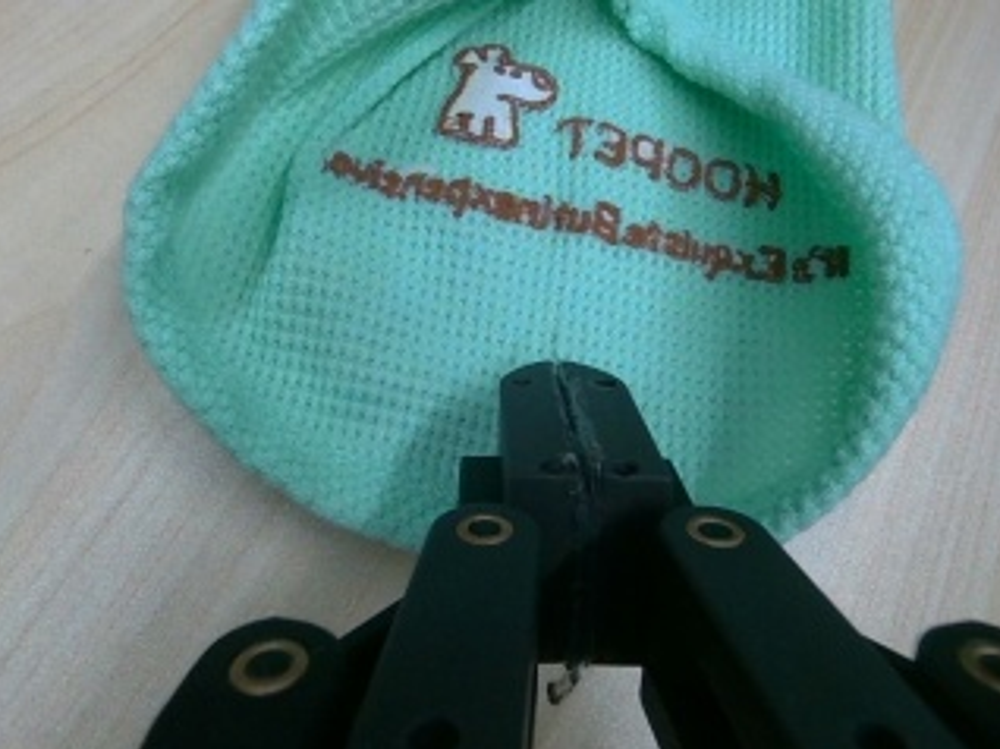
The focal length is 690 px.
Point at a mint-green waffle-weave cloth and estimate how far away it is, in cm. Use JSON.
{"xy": [466, 190], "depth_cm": 10.3}
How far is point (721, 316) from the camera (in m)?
0.11
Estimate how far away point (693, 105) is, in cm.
11.5
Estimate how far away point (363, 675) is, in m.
0.06
